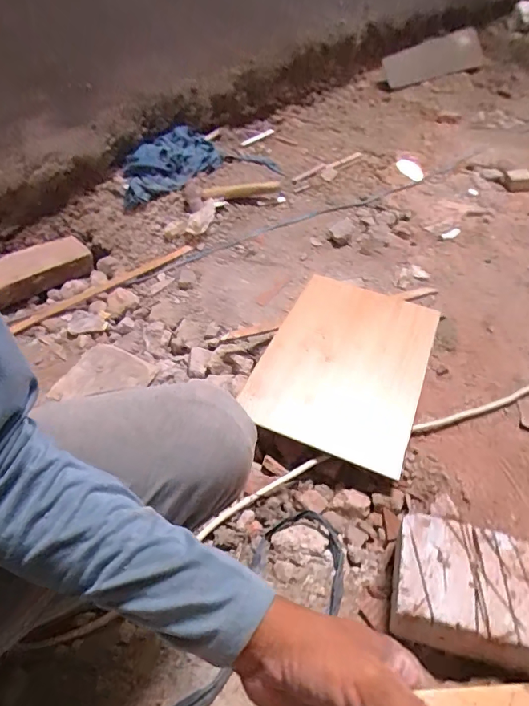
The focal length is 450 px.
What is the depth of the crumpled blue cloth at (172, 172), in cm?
123.2
